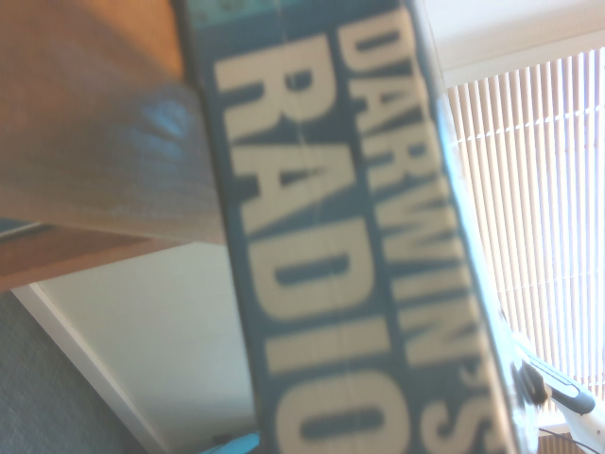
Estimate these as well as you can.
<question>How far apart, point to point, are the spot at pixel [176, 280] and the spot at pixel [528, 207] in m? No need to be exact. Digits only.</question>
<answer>0.9</answer>
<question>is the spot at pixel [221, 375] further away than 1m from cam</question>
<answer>yes</answer>
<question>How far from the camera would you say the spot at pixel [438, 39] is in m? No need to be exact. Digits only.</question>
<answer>1.0</answer>
